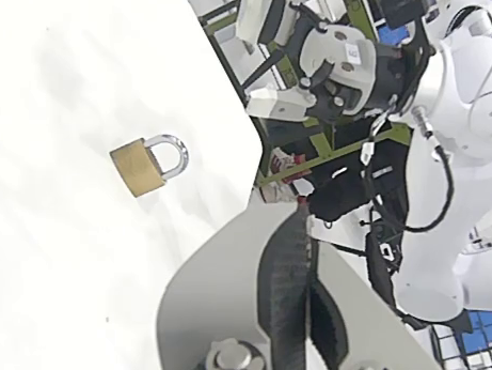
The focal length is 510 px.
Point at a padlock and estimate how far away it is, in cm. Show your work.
Position in the image: (147, 167)
Opposite edges: (142, 138), (163, 186)
Apparent size = √((163 - 142)² + (186 - 138)²) = 52 px
Real size ≈ 4.4 cm
Distance from the camera = focal length · real size / apparent size = 510 · 4.4 / 52 = 43.2 cm
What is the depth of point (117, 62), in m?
0.490
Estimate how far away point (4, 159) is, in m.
0.324
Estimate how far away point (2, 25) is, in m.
0.356
